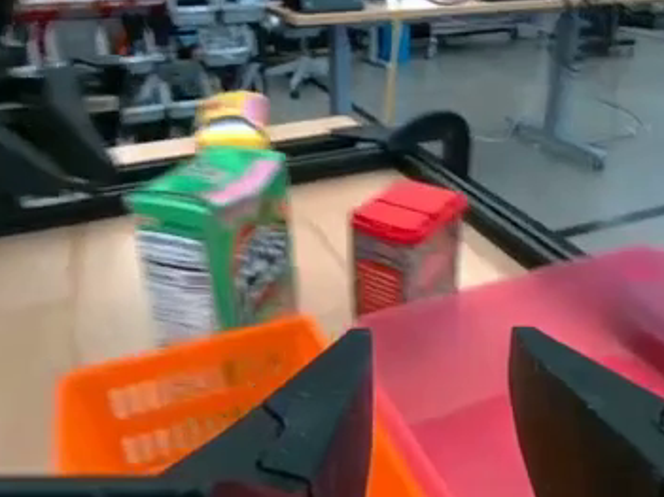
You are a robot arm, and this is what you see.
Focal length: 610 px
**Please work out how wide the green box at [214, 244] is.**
Best guess: 0.074 m.

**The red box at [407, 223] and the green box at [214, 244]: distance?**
About 0.104 m, straight-line.

